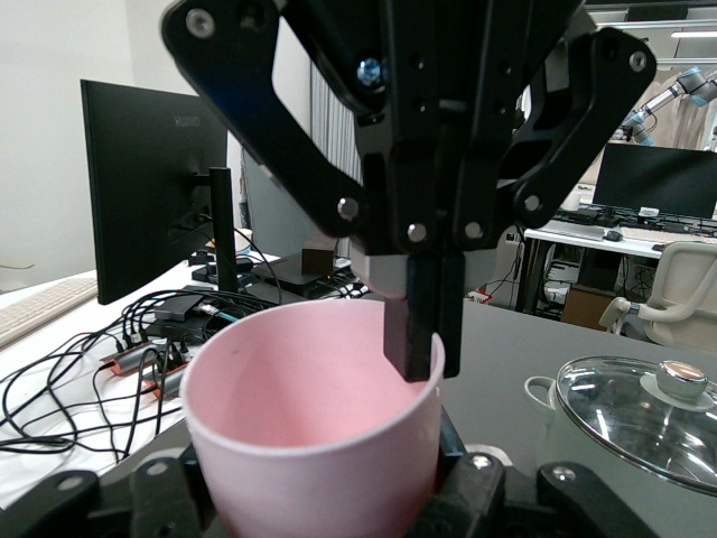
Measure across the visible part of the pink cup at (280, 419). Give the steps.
Physical size ≈ 5.9 cm
Endpoints: (187, 419), (439, 419)
Size in the image = 439 − 187 = 252 px
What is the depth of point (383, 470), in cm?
9.3
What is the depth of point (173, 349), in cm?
74.9
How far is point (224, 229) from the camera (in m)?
0.885
